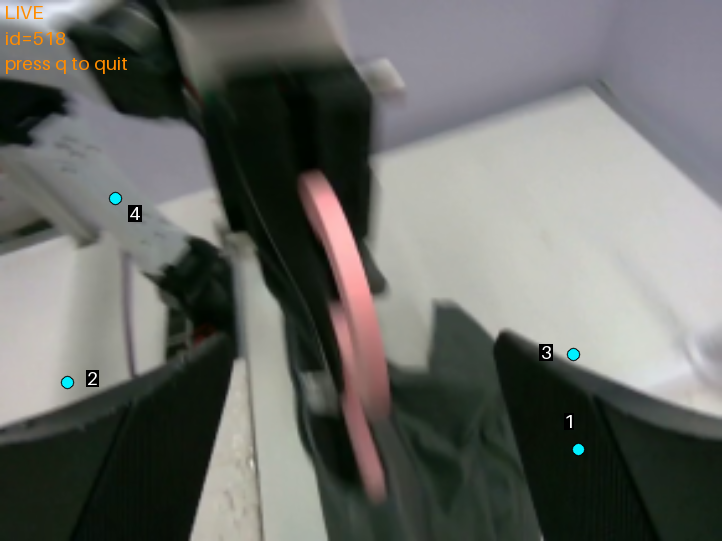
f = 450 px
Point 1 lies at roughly 91 mm from the camera.
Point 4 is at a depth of 488 mm.
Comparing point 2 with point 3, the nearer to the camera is point 3.
